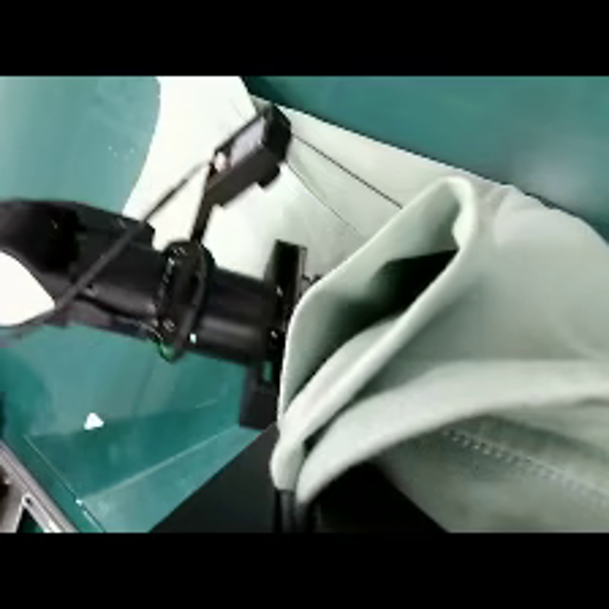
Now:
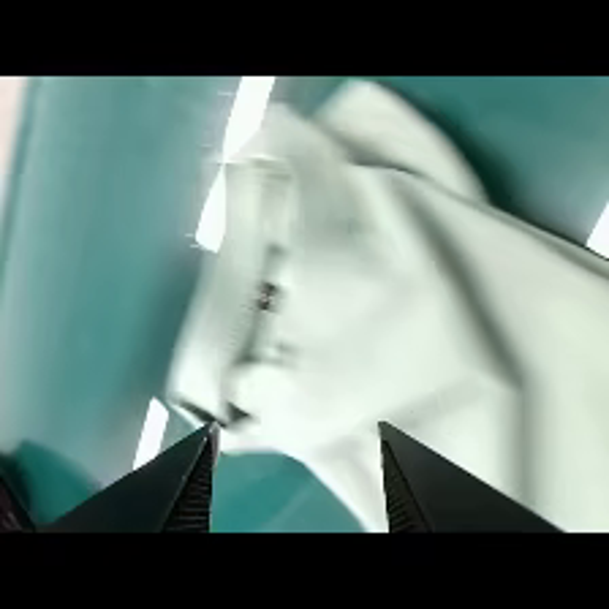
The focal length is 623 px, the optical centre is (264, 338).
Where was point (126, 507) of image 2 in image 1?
on the gripper
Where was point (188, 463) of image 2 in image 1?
on the gripper
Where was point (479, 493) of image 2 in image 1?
on the gripper
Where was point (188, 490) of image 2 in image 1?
on the gripper
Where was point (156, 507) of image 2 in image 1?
on the gripper
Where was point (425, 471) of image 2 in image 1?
on the gripper
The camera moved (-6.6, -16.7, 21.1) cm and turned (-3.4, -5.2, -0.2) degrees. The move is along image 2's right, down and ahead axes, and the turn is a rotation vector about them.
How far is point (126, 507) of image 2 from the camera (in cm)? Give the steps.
In image 1: it moves with the camera, so can't triangulate
Depth ≈ 11.7 cm
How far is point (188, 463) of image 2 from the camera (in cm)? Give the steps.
In image 1: it moves with the camera, so can't triangulate
Depth ≈ 13.8 cm
